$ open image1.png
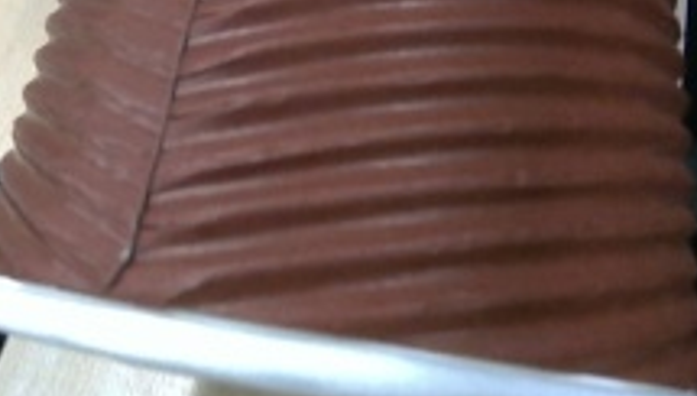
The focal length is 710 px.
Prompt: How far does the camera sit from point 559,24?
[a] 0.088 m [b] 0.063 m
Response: b

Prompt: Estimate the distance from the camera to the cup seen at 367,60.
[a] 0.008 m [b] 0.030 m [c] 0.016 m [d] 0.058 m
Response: d

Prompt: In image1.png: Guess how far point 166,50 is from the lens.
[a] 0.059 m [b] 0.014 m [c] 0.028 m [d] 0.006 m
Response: a

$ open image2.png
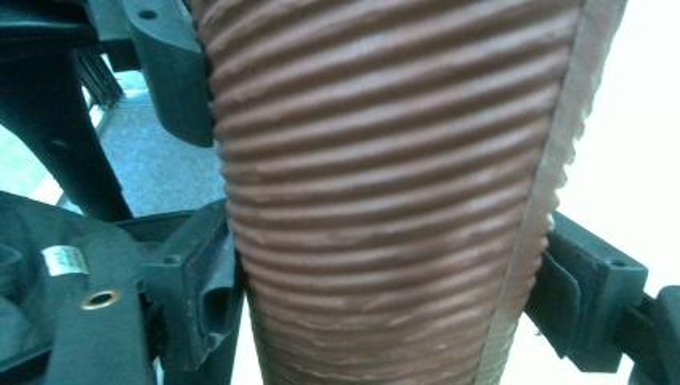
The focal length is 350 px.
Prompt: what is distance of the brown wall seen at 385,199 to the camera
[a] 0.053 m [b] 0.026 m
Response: a

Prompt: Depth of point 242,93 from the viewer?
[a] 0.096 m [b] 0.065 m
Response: b

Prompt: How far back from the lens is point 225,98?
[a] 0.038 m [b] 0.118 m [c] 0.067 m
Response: c

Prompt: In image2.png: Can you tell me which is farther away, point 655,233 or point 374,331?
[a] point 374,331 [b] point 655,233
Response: b

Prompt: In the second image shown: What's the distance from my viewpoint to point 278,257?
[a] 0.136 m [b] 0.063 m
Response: b

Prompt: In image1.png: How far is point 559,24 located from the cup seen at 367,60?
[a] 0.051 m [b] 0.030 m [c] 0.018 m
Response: c

